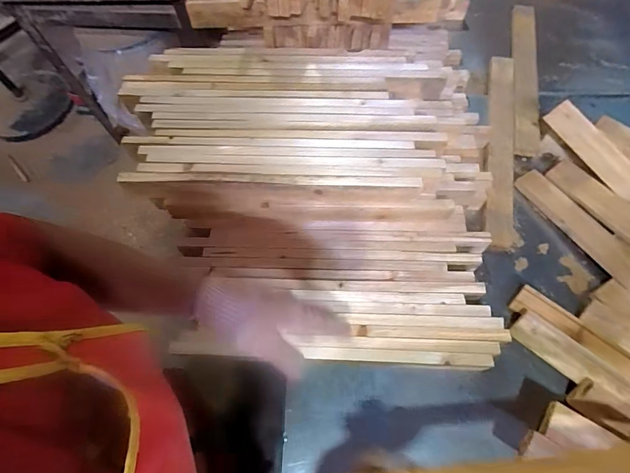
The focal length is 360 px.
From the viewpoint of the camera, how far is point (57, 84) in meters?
2.066

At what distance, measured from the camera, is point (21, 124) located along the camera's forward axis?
2.020 m

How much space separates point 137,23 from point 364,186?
1136 mm

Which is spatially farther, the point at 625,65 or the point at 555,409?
the point at 625,65

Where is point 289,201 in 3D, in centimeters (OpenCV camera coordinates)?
(-4.4, -6.0, 62.0)

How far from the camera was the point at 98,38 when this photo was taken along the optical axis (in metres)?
1.366

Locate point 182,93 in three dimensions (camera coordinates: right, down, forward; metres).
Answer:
(-0.250, -0.270, 0.681)

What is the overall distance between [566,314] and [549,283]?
72 mm

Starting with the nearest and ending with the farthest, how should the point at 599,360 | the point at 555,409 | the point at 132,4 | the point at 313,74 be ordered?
1. the point at 555,409
2. the point at 599,360
3. the point at 313,74
4. the point at 132,4

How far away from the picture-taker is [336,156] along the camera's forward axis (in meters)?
0.602

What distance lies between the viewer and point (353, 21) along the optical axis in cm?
74.4

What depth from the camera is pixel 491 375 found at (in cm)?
58.3

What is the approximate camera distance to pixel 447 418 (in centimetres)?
56.9

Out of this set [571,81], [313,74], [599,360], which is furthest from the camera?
[571,81]

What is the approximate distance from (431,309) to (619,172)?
47.4cm

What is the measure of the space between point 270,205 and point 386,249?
21.7 centimetres

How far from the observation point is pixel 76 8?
1173 mm

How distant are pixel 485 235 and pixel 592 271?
21.2cm

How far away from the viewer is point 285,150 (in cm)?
61.4

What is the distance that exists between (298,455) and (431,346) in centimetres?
26.2

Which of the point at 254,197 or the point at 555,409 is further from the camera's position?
the point at 254,197

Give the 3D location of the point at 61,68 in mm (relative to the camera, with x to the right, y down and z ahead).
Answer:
(-1031, -685, 1470)
